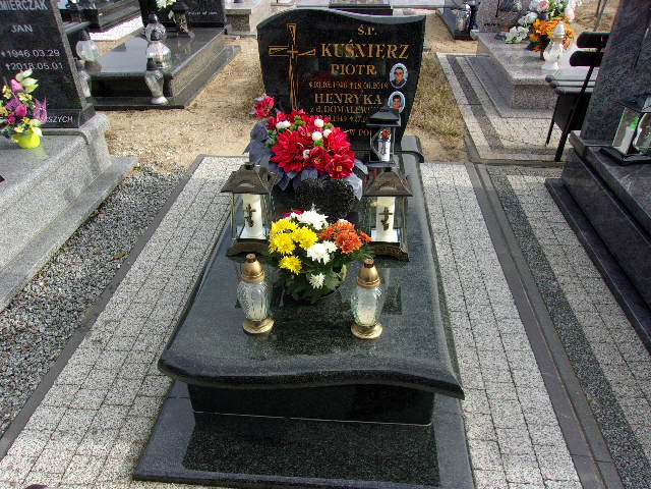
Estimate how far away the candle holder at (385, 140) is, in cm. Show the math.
Edges: (383, 106), (383, 167)
True size ≈ 30.2 cm
Size in the image = 167 - 106 = 61 px
Focal length ≈ 510 px
Distance = focal length × true size / size in the image = 510 × 30.2 / 61 = 252.5 cm
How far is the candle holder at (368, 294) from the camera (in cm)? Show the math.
Edges: (367, 259), (366, 340)
True size ≈ 23.8 cm
Size in the image = √((367 - 366)² + (340 - 259)²) = 81 px
Distance = focal length × true size / size in the image = 510 × 23.8 / 81 = 149.9 cm
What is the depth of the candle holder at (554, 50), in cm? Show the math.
Edges: (562, 21), (547, 73)
True size ≈ 44.2 cm
Size in the image = √((562 - 547)² + (73 - 21)²) = 54 px
Distance = focal length × true size / size in the image = 510 × 44.2 / 54 = 417.4 cm
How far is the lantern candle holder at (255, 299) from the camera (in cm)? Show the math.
Edges: (248, 254), (259, 335)
True size ≈ 25.0 cm
Size in the image = √((259 - 248)² + (335 - 254)²) = 82 px
Distance = focal length × true size / size in the image = 510 × 25.0 / 82 = 155.5 cm
